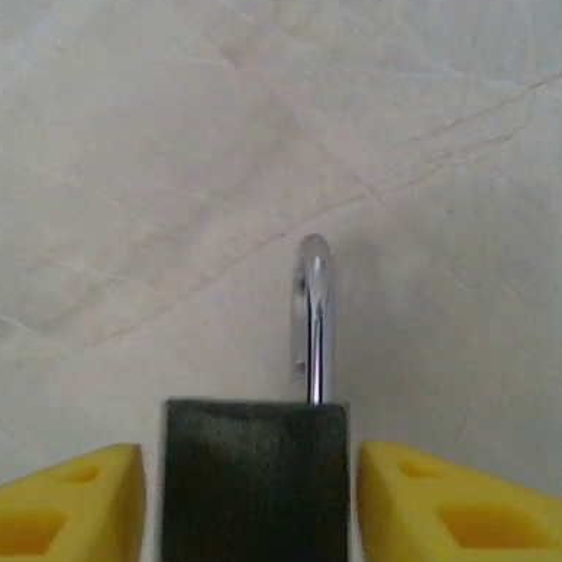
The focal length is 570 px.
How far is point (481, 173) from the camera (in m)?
0.116
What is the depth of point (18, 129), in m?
0.158
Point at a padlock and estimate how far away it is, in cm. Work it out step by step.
Position in the image: (254, 496)
Opposite edges: (167, 418), (348, 418)
Span in the image = 348 − 167 = 181 px
Physical span ≈ 2.9 cm
Distance from the camera = focal length × physical span ÷ span in the image = 570 × 2.9 ÷ 181 = 9.1 cm
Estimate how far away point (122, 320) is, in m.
0.148
